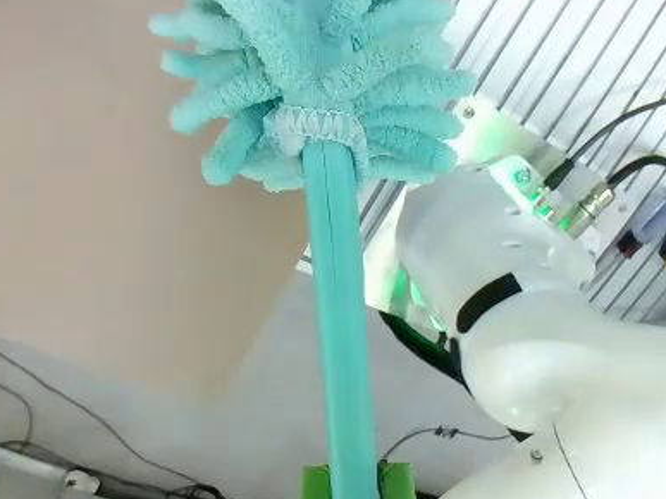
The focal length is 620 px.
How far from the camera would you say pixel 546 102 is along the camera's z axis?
56.9 centimetres

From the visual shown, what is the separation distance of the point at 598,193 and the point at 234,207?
0.34 meters

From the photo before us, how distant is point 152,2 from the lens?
0.36 m

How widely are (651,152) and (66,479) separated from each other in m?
1.77

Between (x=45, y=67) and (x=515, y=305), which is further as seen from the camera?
(x=515, y=305)

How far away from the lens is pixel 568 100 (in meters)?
0.57

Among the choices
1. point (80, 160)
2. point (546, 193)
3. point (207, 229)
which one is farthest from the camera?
point (546, 193)

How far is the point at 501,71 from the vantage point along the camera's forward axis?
55.2 centimetres

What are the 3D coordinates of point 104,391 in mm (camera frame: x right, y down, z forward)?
(-629, 380, 1601)

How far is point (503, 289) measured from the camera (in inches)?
17.28

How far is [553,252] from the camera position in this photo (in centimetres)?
51.1

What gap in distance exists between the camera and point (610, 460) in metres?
0.29

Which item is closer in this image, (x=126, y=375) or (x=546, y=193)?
(x=126, y=375)

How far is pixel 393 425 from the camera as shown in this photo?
1.79m

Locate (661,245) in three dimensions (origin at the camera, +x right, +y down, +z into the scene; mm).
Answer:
(378, -13, 652)

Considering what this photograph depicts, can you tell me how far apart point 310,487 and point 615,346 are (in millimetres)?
278

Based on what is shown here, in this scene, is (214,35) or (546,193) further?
(546,193)

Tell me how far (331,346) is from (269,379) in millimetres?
1567

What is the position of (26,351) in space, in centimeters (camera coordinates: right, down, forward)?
(-81.9, 25.8, 151.5)

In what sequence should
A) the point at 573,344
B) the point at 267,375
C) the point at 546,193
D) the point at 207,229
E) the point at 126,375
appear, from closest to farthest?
the point at 573,344
the point at 207,229
the point at 126,375
the point at 546,193
the point at 267,375

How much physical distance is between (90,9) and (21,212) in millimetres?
160

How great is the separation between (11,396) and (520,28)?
64.06 inches

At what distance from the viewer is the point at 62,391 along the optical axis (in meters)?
1.59
